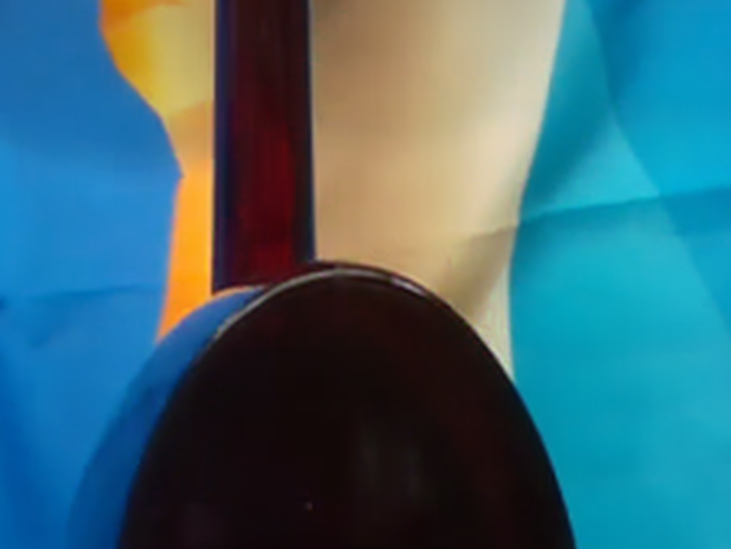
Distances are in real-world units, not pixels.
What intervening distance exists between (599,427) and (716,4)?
0.478 feet

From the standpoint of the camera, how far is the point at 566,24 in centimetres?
47.8

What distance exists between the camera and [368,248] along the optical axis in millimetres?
466

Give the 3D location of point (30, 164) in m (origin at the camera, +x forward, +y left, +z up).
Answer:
(0.449, 0.102, 0.034)

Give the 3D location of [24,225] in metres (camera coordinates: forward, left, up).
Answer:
(0.448, 0.104, 0.015)

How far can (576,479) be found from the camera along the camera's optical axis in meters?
0.483

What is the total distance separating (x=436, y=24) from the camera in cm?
47.2

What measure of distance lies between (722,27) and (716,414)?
0.423 feet

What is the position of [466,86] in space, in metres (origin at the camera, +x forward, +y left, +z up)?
(0.471, -0.032, 0.060)

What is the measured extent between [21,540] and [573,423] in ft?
0.593

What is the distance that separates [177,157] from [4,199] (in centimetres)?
5.4

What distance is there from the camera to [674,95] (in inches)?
19.21

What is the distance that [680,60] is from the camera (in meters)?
0.489

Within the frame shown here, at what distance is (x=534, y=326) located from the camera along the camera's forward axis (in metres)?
0.480

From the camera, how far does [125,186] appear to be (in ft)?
1.491

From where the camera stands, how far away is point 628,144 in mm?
485
